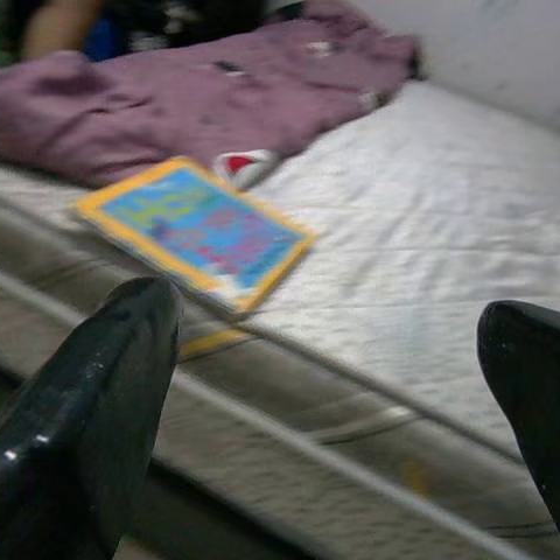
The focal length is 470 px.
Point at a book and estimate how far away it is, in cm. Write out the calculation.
Position in the image: (224, 245)
Edge pixels: (121, 182), (278, 279)
Apparent size = sqrt((278 - 121)**2 + (279 - 182)**2) = 185 px
Physical size ~ 18.5 cm
Distance = focal length * physical size / apparent size = 470 * 18.5 / 185 = 47.0 cm
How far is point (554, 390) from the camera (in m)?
0.073
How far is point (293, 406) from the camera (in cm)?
38.4
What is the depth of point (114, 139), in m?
0.496
